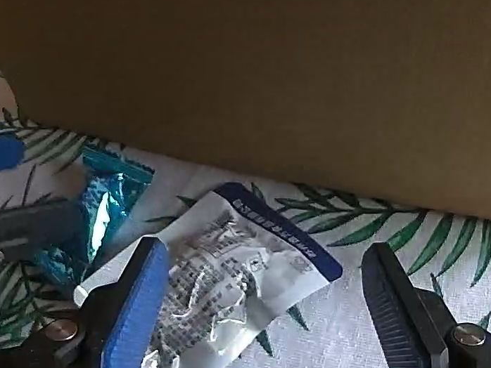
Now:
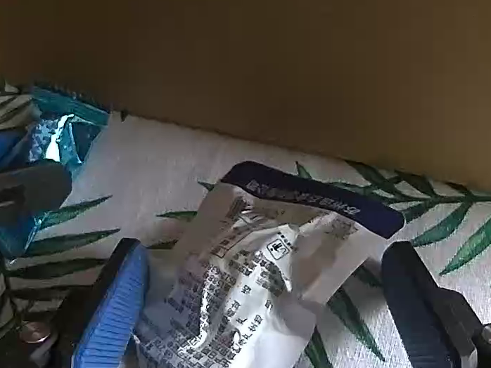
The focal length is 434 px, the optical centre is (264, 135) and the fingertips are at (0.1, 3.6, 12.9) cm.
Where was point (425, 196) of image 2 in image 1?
[352, 208]
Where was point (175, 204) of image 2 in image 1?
[160, 212]
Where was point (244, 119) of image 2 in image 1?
[216, 151]
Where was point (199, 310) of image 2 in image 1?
[190, 290]
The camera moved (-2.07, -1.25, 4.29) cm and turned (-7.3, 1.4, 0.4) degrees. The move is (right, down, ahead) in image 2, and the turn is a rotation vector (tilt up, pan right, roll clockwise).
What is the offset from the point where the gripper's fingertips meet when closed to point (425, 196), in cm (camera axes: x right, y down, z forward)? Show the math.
Same point in image 1: (352, 208)
Lens distortion: too large to triangulate
Estimated depth ≈ 13.4 cm
Right of the camera ≈ 5.3 cm
Down from the camera ≈ 2.0 cm
From the fingertips = (right, down, depth) − fingertips = (5.3, 2.0, 13.4) − (0.1, 3.6, 12.9) = (5.2, -1.6, 0.5) cm
Would closing now pinch that exact spot? no
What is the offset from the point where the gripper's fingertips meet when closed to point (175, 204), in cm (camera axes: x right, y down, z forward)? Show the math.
Same point in image 1: (160, 212)
Lens distortion: small
Corrected for the turn = (160, 212) rotated by (7.3, -1.4, -0.4) degrees = (151, 157)
Disparity in y = 157 − 204 = -47 px
Pixels from centre = 157 − 135 = 22 px
Depth = (focal length × move down − pixels from centre × move ahead) / disparity = (434 × (-1.25) − 22 × 4.29) / (-47) = (-542.5 − 94.38) / (-47) = -636.88 / (-47) = 13.6 cm
Right of the camera = (x − centre x) × depth / focal length = (175 − 264) × 13.6 / 434 = -2.8 cm
Down from the camera = (y − centre y) × depth / focal length = (204 − 135) × 13.6 / 434 = 2.2 cm
From the fingertips = (right, down, depth) − fingertips = (-2.8, 2.2, 13.6) − (0.1, 3.6, 12.9) = (-2.9, -1.4, 0.7) cm
Would closing now pinch that exact spot? maybe
